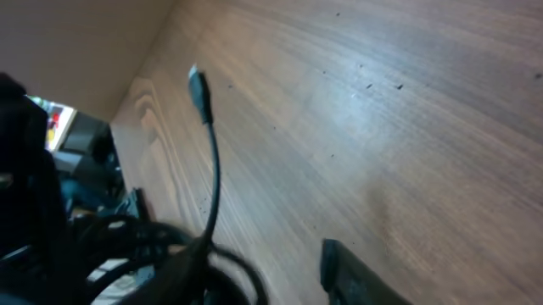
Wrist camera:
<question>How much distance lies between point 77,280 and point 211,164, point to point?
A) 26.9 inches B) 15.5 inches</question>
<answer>B</answer>
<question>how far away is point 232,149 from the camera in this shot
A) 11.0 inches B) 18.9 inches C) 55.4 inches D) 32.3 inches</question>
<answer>B</answer>
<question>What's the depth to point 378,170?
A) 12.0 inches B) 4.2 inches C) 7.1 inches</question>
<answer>A</answer>
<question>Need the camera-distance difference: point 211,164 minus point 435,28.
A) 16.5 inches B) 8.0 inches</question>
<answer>B</answer>
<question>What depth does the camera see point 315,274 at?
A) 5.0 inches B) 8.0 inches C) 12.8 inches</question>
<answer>C</answer>
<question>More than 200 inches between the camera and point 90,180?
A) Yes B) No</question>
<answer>B</answer>
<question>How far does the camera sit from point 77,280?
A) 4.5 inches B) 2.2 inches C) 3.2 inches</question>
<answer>A</answer>
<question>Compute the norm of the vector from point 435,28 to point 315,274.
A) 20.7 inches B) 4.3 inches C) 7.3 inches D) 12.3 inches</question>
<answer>D</answer>
